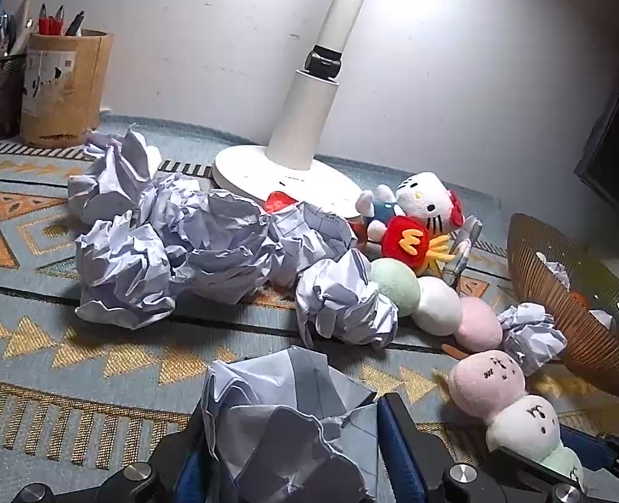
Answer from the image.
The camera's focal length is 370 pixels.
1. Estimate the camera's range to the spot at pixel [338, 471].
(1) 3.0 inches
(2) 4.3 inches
1
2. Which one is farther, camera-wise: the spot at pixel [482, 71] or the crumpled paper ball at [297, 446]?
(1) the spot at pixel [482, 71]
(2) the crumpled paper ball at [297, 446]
1
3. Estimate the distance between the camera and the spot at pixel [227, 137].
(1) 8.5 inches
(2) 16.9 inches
2
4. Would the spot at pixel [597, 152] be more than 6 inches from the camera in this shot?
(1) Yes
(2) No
1
